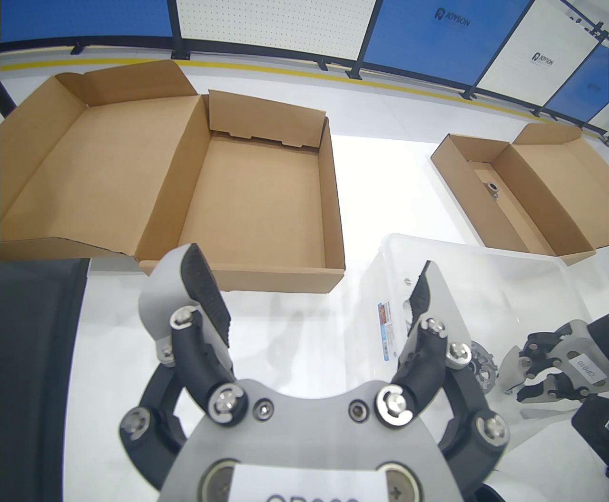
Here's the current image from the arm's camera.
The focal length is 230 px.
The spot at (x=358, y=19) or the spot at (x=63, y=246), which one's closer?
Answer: The spot at (x=63, y=246)
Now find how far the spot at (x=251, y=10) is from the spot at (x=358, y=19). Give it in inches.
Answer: Approx. 27.3 inches
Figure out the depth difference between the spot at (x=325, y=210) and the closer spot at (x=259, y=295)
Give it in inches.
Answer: Approx. 2.4 inches
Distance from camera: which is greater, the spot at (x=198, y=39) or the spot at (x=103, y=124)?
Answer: The spot at (x=198, y=39)
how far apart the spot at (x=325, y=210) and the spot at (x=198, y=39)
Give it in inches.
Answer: Approx. 71.3 inches
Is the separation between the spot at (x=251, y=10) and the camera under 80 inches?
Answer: Yes
